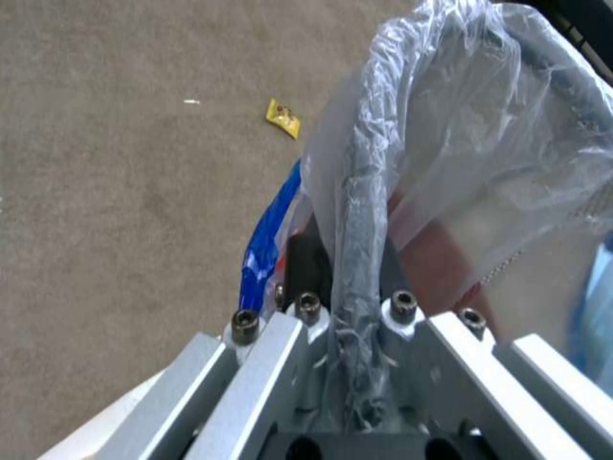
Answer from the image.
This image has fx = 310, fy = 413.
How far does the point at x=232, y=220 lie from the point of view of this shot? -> That's 571 mm.
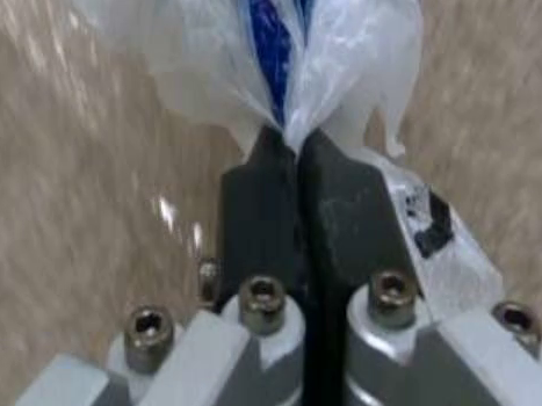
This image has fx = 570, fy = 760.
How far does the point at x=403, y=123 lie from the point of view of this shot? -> That's 174 mm.
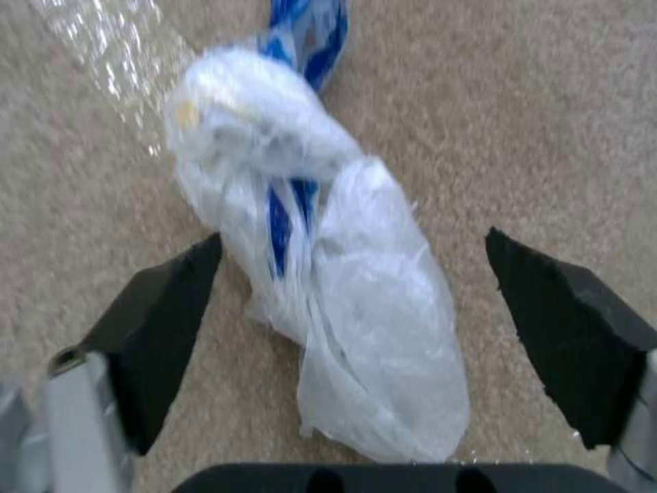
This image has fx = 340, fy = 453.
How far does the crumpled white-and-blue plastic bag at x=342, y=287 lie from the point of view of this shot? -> That's 107 mm.
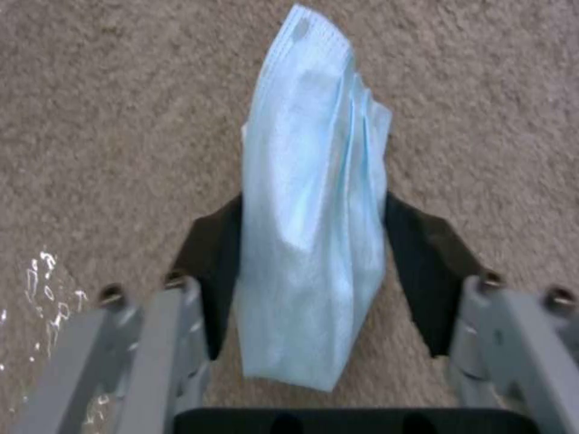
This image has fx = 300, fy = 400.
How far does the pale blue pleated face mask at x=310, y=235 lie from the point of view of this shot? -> That's 96 mm.
